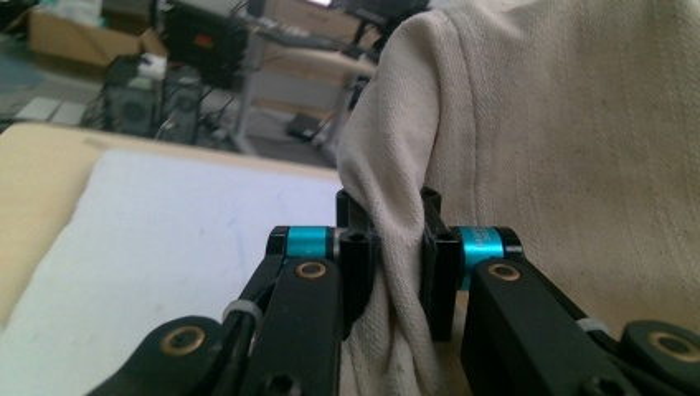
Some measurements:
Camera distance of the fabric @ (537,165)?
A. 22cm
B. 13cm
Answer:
B
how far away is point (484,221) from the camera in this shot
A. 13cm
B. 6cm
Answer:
A
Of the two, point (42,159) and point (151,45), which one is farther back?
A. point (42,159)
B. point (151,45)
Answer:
B
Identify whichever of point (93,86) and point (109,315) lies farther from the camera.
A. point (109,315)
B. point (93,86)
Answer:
B
